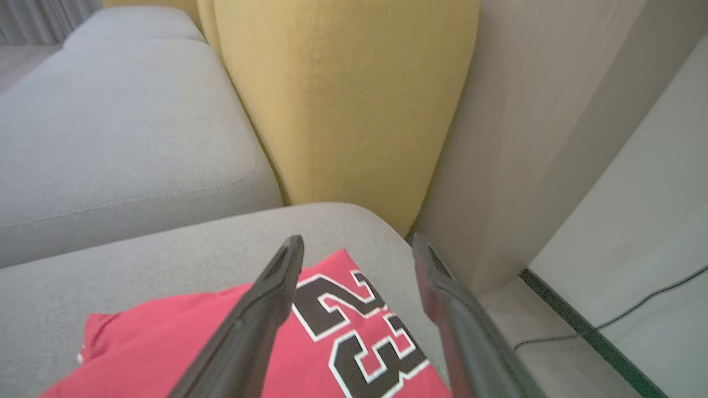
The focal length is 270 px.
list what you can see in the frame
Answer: Two dark gripper fingers, a red garment with numbers on it, a grey seat, a yellow cushion or backrest, a greyish-brown panel, a white wall and a dark cable.
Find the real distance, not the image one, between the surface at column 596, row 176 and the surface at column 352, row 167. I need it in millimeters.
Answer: Approx. 512 mm
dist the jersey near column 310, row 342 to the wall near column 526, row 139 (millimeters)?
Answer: Approx. 463 mm
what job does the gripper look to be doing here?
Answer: It looks to be handling or folding a red piece of clothing on a grey sofa.
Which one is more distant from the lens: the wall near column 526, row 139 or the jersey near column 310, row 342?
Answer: The wall
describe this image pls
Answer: A gripper's two dark fingers are over a red garment with black and white numbers, lying on a grey sofa with a yellow back or cushion, next to a pale wall with a dark cable near it.
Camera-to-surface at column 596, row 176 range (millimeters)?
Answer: Approx. 547 mm
